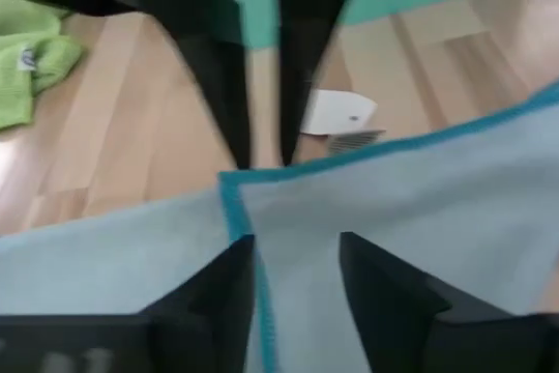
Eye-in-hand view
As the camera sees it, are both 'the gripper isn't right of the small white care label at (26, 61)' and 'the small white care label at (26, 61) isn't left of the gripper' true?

no

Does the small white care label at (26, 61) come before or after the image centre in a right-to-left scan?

after

